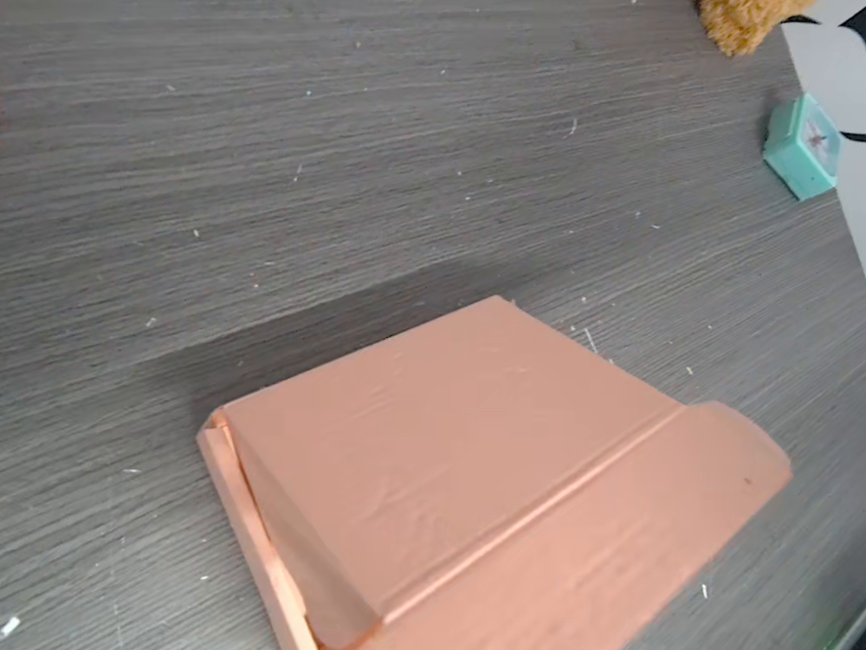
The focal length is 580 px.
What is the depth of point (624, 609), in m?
0.15
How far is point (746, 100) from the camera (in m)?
0.50
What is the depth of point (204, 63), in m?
0.27
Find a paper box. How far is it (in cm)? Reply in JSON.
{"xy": [478, 501], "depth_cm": 17.9}
